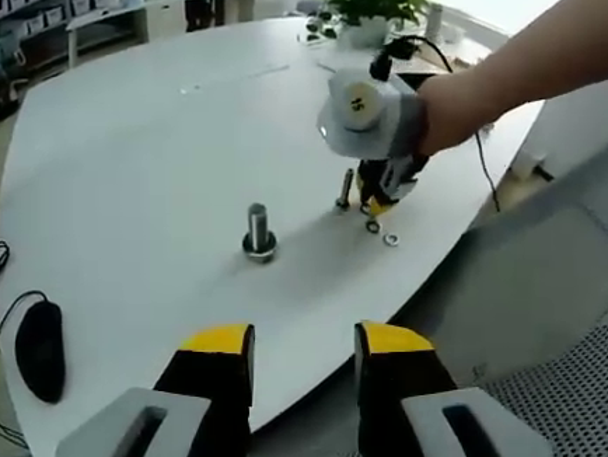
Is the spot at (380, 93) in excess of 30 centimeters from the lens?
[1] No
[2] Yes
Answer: [1] No
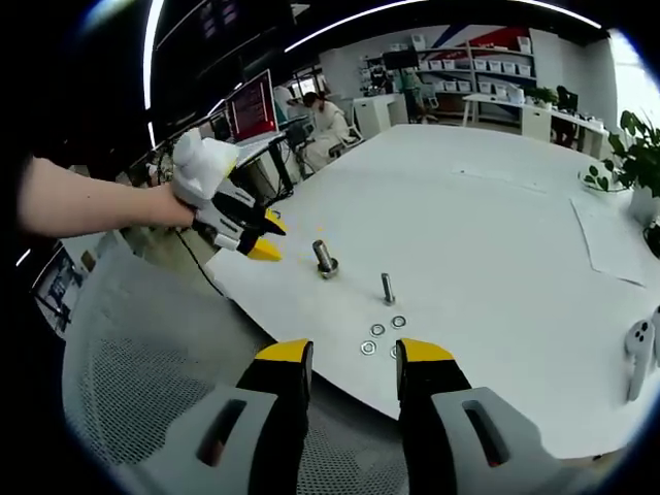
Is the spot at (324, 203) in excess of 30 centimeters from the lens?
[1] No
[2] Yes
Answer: [2] Yes
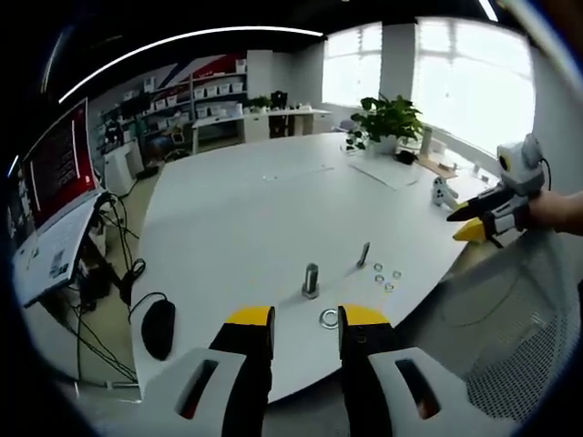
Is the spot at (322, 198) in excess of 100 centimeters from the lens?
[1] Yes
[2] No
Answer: [2] No
